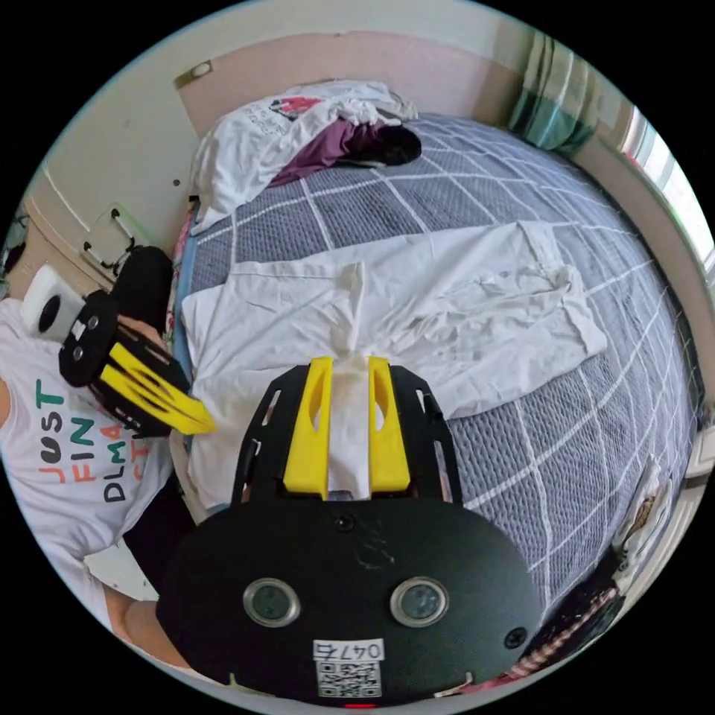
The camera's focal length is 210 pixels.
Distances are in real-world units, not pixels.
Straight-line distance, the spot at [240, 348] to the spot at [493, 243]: 35.7 centimetres.
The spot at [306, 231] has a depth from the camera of 26.8 centimetres.
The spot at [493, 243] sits 23.2 centimetres from the camera.
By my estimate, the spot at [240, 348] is 21.2 centimetres from the camera.
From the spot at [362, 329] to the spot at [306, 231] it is 18.7 centimetres.
